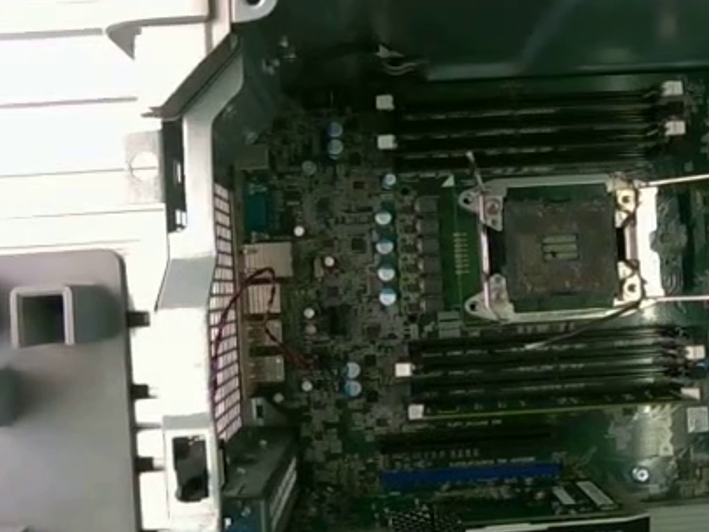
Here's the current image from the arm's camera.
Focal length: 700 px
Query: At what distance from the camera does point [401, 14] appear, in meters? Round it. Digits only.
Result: 0.26
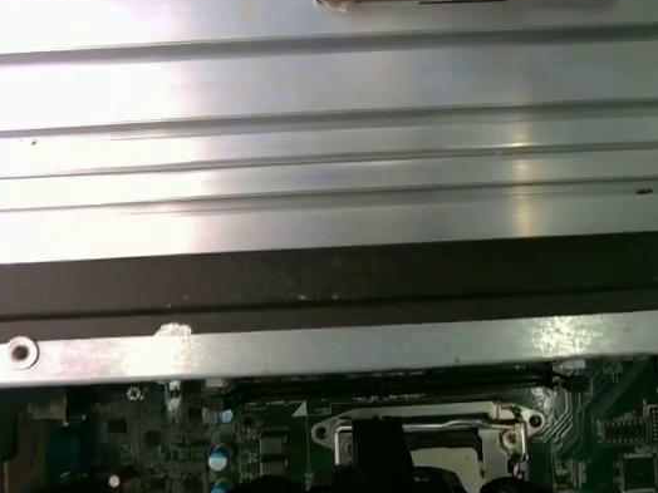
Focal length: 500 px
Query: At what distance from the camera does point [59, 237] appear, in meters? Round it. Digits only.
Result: 0.26
